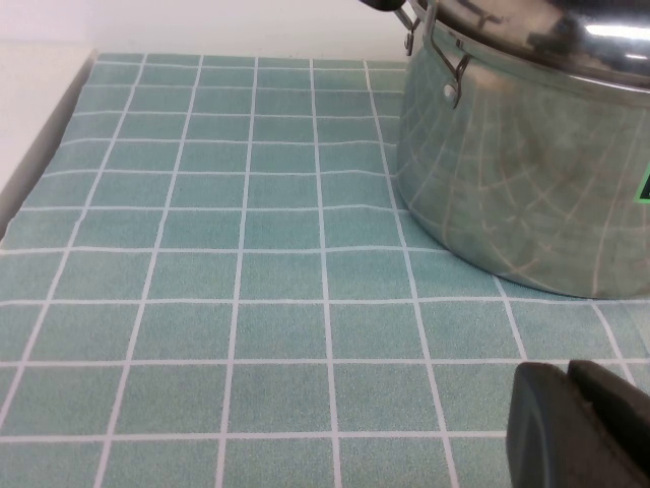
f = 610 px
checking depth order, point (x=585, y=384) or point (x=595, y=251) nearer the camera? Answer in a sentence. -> Of the two, point (x=585, y=384) and point (x=595, y=251), the one nearest the camera is point (x=585, y=384).
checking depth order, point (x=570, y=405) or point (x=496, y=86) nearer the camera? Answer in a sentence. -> Of the two, point (x=570, y=405) and point (x=496, y=86), the one nearest the camera is point (x=570, y=405).
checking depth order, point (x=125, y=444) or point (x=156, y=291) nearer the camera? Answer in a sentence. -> Of the two, point (x=125, y=444) and point (x=156, y=291), the one nearest the camera is point (x=125, y=444).
